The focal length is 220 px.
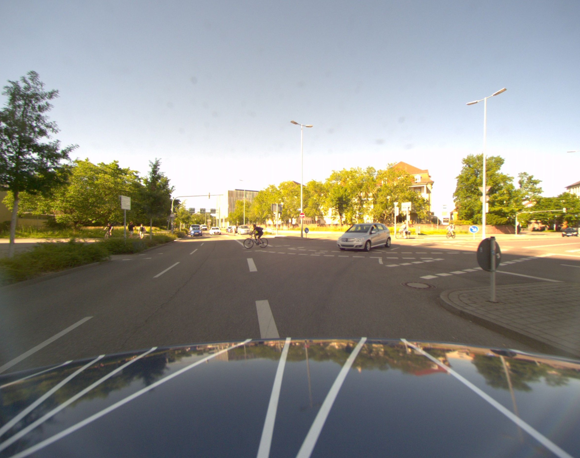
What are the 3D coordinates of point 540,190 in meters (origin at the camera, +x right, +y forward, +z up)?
(59.52, 53.22, 9.22)

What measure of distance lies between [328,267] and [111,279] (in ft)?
24.4

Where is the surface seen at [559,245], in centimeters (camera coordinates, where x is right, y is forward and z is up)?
(1956, 1631, -116)

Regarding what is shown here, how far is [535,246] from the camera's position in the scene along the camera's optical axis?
50.4 ft

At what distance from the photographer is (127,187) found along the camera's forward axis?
23.8m

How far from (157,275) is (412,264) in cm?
966

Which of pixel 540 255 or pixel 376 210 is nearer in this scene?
pixel 540 255

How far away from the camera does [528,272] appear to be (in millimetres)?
7559

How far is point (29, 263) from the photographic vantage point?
7158mm

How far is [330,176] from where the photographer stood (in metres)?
71.9

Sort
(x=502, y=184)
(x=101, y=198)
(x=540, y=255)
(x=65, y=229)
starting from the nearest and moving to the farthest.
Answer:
1. (x=540, y=255)
2. (x=101, y=198)
3. (x=65, y=229)
4. (x=502, y=184)

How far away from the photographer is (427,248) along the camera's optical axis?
14.4m

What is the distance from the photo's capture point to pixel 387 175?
59800mm

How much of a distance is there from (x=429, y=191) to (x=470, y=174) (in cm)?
1042

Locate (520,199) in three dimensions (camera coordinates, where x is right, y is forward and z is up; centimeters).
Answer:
(5628, 5486, 718)

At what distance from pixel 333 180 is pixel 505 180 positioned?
44392 millimetres

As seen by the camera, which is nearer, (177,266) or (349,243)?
(177,266)

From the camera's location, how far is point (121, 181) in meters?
24.7

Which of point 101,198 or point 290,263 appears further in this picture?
point 101,198

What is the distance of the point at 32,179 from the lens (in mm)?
6617

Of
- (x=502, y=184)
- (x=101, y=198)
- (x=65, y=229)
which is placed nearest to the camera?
(x=101, y=198)

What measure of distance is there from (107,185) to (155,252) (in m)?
13.3

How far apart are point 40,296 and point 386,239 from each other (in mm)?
14903
